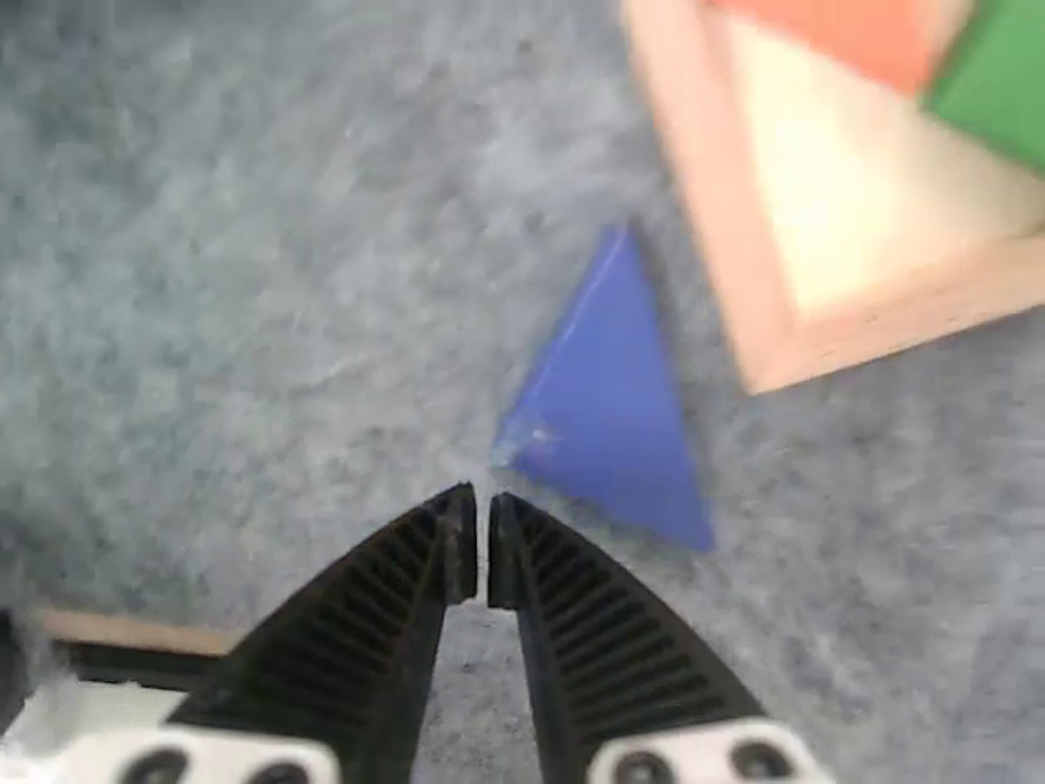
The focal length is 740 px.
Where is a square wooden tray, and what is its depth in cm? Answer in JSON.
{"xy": [866, 232], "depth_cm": 12.1}
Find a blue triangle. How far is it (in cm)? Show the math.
Location: (593, 428)
Edge pixels: (499, 428), (674, 385)
Size in pixels = sqrt((674 - 499)^2 + (428 - 385)^2) = 180 px
Physical size: about 3.3 cm
Depth = focal length * physical size / size in pixels = 740 * 3.3 / 180 = 13.6 cm
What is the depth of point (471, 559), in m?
0.12
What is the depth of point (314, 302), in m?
0.13
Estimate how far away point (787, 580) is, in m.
0.16
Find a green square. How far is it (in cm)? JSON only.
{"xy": [988, 90], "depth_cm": 10.8}
